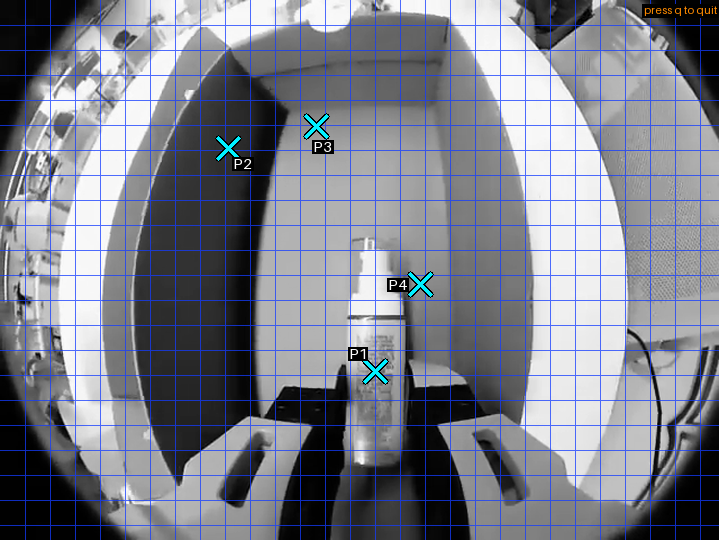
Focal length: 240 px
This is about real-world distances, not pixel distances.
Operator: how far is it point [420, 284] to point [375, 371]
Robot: about 6.7 centimeters
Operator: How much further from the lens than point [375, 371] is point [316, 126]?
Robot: about 7.2 centimeters
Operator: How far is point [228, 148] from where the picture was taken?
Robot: about 12.7 centimeters
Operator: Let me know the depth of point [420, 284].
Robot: about 14.7 centimeters
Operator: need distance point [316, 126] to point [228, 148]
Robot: about 7.6 centimeters
